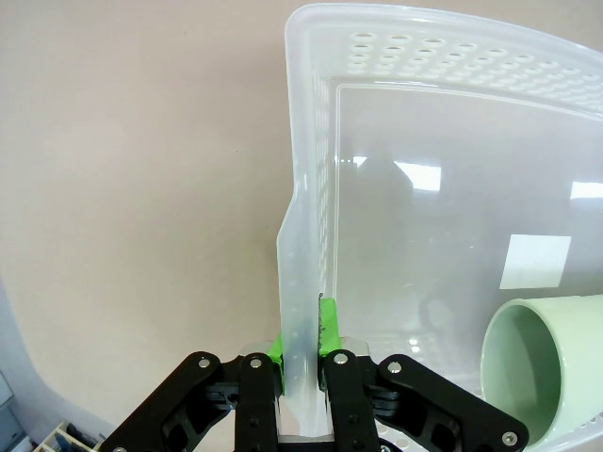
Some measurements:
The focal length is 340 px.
Work out how far the point at (541, 173) is from the camera's viewpoint. Report lengths in cm.
Close to 18.5 centimeters.
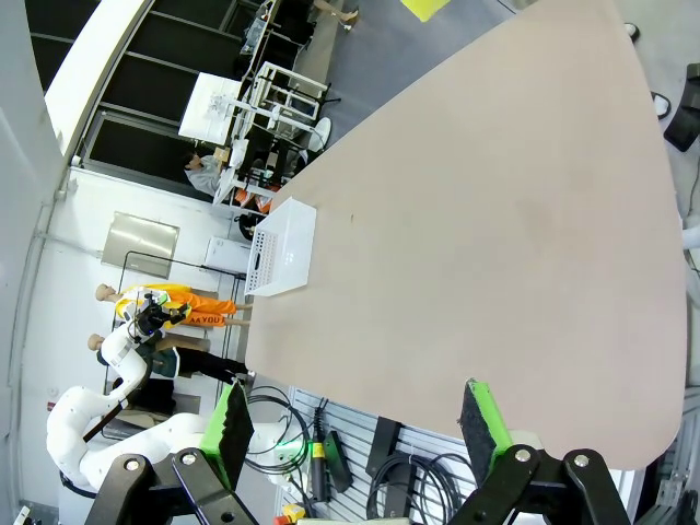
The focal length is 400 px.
Work out how far the point at (634, 102) is from the camera's viewpoint. Report lengths in cm.
Close to 31.1 centimeters.
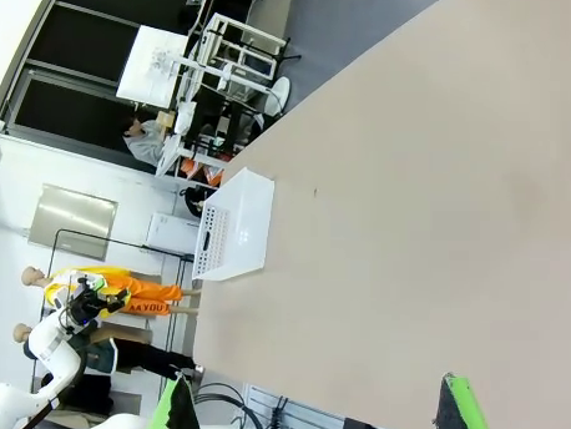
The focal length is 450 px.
Work out how far the point at (227, 40) is from the camera's viewpoint. Report lengths in cm.
Close to 369.0 centimeters.
